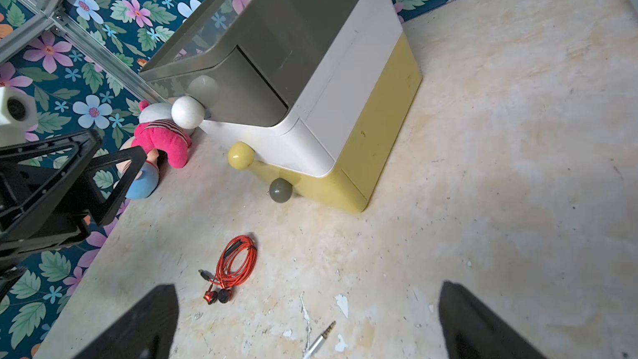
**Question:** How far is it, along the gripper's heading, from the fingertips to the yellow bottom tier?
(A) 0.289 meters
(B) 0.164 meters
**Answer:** B

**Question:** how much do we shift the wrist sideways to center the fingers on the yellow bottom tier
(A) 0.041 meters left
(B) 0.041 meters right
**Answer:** B

